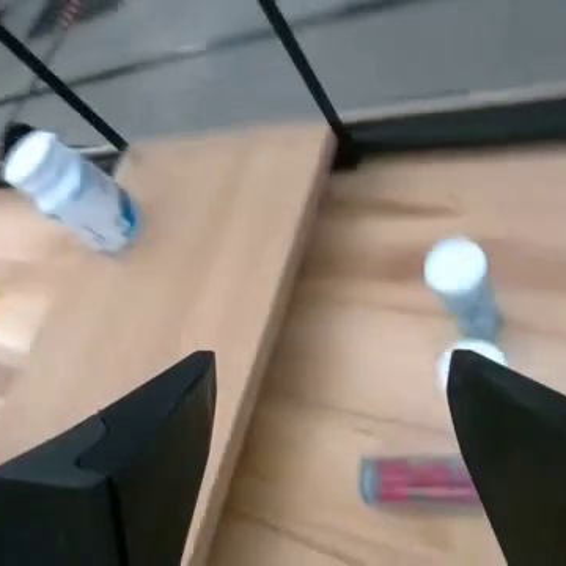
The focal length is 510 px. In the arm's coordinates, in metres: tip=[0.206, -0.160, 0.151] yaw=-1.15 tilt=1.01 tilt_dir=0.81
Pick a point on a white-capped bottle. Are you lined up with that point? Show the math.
White-capped bottle: at (461, 283)
Where the gripper would land if lowered straight down: (500, 488)
Gap right in the image ≈ 0.011 m, after correcting for the viewing angle (in raw pixels, the point is left of the landing spot)
Gap up in the image ≈ 0.073 m
Image right, in the arm's axes = (cos(yaw), sin(yaw)) = (cos(-1.15), sin(-1.15)) = (0.408, -0.913)
Image up, in the arm's axes = (-sin(yaw), cos(yaw)) = (0.913, 0.408)
Move = gap right * image right + gap up * image up = 0.011 * (0.408, -0.913) + 0.073 * (0.913, 0.408) = (0.071, 0.020) m
Goal = tip + move = (0.206, -0.160) + (0.071, 0.020) = (0.277, -0.140) m
Length of the move = sqrt(0.071^2 + 0.020^2) = 0.074 m
Lined up (within 0.02 m)? 0.074 >= 0.02, so no
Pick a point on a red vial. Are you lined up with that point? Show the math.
Red vial: at (423, 481)
Where the gripper would land if lowered straight down: (500, 488)
Gap right in the image ≈ -0.029 m
Gap up in the image ≈ 0.003 m
Image right, in the arm's axes = (cos(yaw), sin(yaw)) = (cos(-1.15), sin(-1.15)) = (0.408, -0.913)
Image up, in the arm's axes = (-sin(yaw), cos(yaw)) = (0.913, 0.408)
Move = gap right * image right + gap up * image up = -0.029 * (0.408, -0.913) + 0.003 * (0.913, 0.408) = (-0.009, 0.028) m
Goal = tip + move = (0.206, -0.160) + (-0.009, 0.028) = (0.197, -0.132) m
Length of the move = sqrt((-0.009)^2 + 0.028^2) = 0.029 m
Lined up (within 0.02 m)? 0.029 >= 0.02, so no
